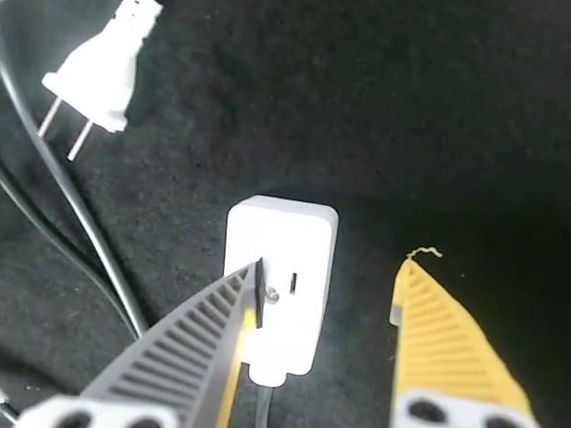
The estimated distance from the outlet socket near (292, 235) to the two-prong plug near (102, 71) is 3.0 inches.
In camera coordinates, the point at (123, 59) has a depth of 5.2 inches.
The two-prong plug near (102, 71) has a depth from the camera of 5.2 inches.
